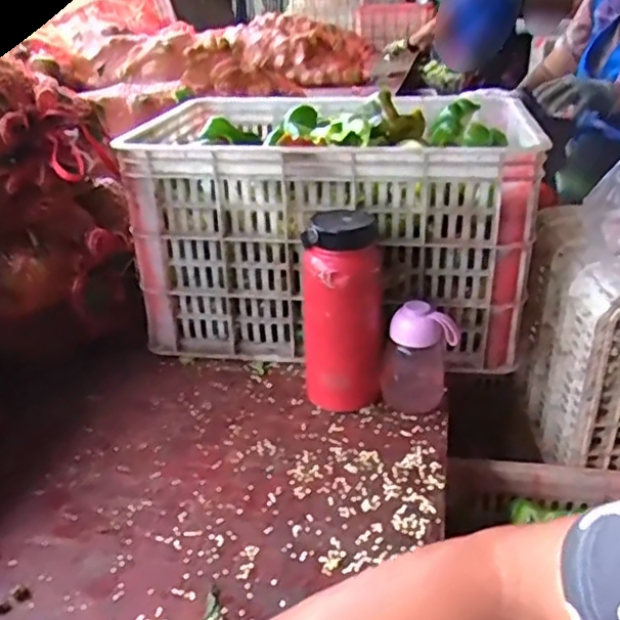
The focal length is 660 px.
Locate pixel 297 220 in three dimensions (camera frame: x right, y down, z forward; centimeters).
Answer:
(-1.5, -10.7, 78.7)

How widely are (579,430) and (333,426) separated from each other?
0.294 m

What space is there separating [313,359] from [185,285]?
202mm

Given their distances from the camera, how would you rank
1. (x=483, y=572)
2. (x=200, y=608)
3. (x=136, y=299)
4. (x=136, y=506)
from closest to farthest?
(x=483, y=572) → (x=200, y=608) → (x=136, y=506) → (x=136, y=299)

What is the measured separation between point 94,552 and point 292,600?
18.7cm

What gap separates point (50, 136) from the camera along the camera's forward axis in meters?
0.739

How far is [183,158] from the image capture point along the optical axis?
30.10 inches

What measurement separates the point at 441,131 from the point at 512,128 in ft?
0.328

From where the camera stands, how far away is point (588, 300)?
0.769 meters

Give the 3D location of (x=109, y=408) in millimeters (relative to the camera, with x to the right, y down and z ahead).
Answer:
(-241, 119, 795)

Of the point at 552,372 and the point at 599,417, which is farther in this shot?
the point at 552,372

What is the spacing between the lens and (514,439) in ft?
4.013

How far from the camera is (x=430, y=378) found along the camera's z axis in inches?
30.98

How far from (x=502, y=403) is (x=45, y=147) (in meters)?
0.824

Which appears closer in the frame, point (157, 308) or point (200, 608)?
point (200, 608)

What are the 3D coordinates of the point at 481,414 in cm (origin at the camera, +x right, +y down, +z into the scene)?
(31.3, 19.2, 120.3)

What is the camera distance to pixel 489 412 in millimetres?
1189

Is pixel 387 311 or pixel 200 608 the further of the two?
pixel 387 311

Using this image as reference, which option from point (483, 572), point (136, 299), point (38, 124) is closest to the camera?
point (483, 572)

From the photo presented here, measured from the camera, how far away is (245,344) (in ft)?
2.882

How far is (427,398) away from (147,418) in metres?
0.330

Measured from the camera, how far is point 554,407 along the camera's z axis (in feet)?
2.832

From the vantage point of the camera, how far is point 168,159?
2.521 feet
